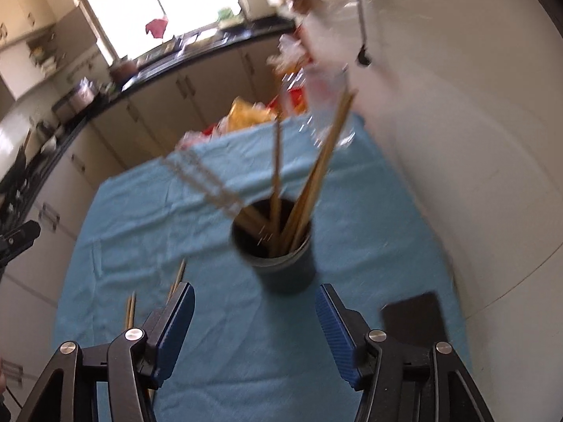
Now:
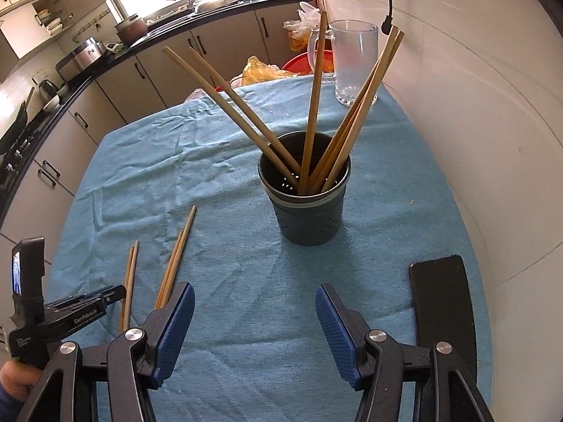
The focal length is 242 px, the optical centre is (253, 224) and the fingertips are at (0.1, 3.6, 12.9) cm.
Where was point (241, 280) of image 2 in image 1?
[227, 328]
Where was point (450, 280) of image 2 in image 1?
[424, 316]
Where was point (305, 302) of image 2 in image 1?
[282, 347]
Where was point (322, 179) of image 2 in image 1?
[290, 239]
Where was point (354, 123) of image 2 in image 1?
[314, 185]
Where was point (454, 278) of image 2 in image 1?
[428, 314]
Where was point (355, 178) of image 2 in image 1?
[329, 225]
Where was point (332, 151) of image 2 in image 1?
[296, 214]
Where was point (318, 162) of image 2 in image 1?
[285, 224]
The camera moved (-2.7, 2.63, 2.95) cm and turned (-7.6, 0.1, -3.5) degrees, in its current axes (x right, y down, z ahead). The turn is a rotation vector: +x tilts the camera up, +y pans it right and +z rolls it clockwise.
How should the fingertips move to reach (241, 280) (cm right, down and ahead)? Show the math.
Same point in image 1: (227, 328)
Lens distortion: too large to triangulate
Depth ≈ 26.5 cm
Right of the camera = (x - centre x) × depth / focal length = (241 - 253) × 26.5 / 242 = -1.3 cm
Down from the camera = (y - centre y) × depth / focal length = (280 - 224) × 26.5 / 242 = 6.1 cm
From the fingertips = (right, down, depth) - fingertips = (-1.3, 6.1, 26.5) - (0.1, 3.6, 12.9) = (-1.4, 2.5, 13.6) cm
Is that point where the fingertips would close? no
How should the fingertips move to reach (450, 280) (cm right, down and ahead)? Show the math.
Same point in image 1: (424, 316)
Lens distortion: too large to triangulate
Depth ≈ 19.2 cm
Right of the camera ≈ 21.3 cm
Down from the camera ≈ 6.0 cm
From the fingertips = (right, down, depth) - fingertips = (21.3, 6.0, 19.2) - (0.1, 3.6, 12.9) = (21.2, 2.4, 6.3) cm
Is that point where the fingertips would close? no
